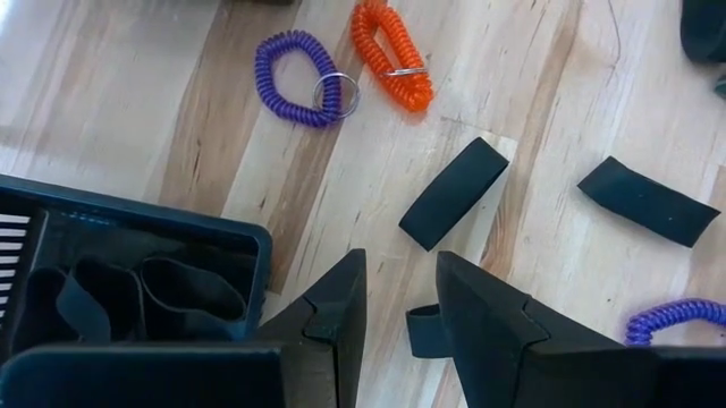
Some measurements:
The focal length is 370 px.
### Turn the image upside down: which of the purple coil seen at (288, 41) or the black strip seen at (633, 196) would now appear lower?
the purple coil

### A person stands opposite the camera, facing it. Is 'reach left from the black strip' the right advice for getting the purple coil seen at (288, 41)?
no

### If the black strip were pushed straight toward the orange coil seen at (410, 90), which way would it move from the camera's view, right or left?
left

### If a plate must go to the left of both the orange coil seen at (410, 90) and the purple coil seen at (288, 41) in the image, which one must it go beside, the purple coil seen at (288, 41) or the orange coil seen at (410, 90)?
the purple coil

